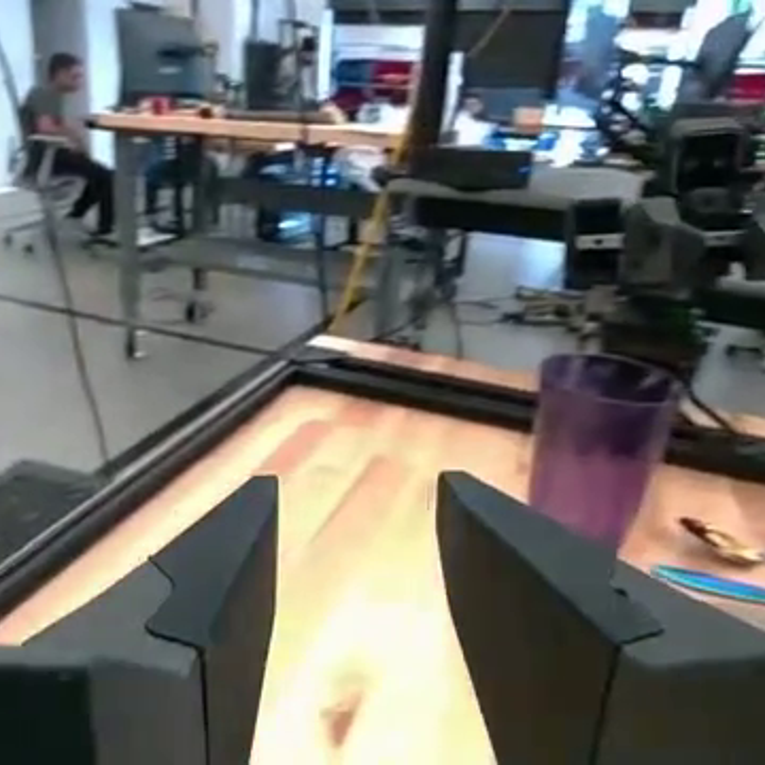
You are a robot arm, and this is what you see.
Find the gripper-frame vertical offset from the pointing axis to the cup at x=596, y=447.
0.123 meters down.
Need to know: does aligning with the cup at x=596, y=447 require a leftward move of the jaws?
Nope.
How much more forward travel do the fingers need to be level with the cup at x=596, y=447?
0.291 meters.
